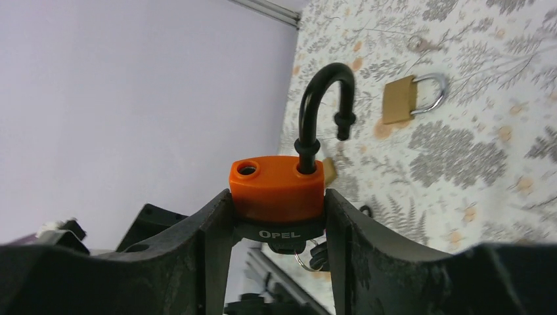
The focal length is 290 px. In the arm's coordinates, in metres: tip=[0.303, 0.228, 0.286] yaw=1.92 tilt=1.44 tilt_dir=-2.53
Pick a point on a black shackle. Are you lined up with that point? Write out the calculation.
Black shackle: at (309, 111)
Spot straight below the gripper: (546, 230)
Gap right in the picture ≈ 0.055 m (measured parallel to the ground, though from here the point appears left of the landing spot)
Gap up in the picture ≈ 0.015 m
Picture right, in the arm's axes = (cos(yaw), sin(yaw)) = (cos(1.92), sin(1.92)) = (-0.342, 0.940)
Picture up, in the arm's axes = (-sin(yaw), cos(yaw)) = (-0.940, -0.342)
Move = gap right × picture right + gap up × picture up = 0.055 × (-0.342, 0.940) + 0.015 × (-0.940, -0.342) = (-0.033, 0.047) m
Goal = tip + move = (0.303, 0.228) + (-0.033, 0.047) = (0.270, 0.275) m
Distance to move = √((-0.033)² + 0.047²) = 0.057 m
Lined up (within 0.02 m)? 0.057 ≥ 0.02, so no
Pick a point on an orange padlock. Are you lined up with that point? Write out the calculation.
Orange padlock: at (278, 187)
Spot straight below the gripper: (546, 230)
Gap right in the picture ≈ 0.024 m (measured parallel to the ground, though from here the point appears left of the landing spot)
Gap up in the picture ≈ -0.004 m
Picture right, in the arm's axes = (cos(yaw), sin(yaw)) = (cos(1.92), sin(1.92)) = (-0.342, 0.940)
Picture up, in the arm's axes = (-sin(yaw), cos(yaw)) = (-0.940, -0.342)
Move = gap right × picture right + gap up × picture up = 0.024 × (-0.342, 0.940) + (-0.004) × (-0.940, -0.342) = (-0.004, 0.024) m
Goal = tip + move = (0.303, 0.228) + (-0.004, 0.024) = (0.299, 0.252) m
Distance to move = √((-0.004)² + 0.024²) = 0.024 m
Lined up (within 0.02 m)? 0.024 ≥ 0.02, so no
